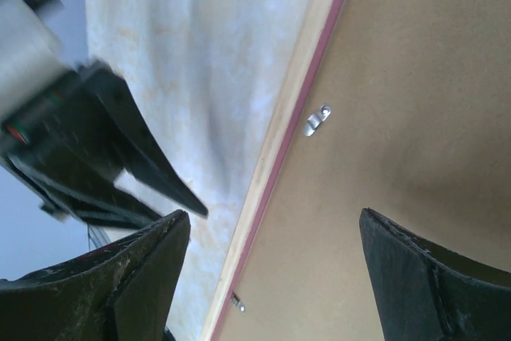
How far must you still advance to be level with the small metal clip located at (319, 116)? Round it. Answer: about 3 inches
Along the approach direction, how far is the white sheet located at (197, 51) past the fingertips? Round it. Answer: about 7 inches
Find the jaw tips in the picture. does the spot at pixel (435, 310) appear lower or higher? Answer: lower
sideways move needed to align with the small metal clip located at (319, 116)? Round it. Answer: 1 inch to the right
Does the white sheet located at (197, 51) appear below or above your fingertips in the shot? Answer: above
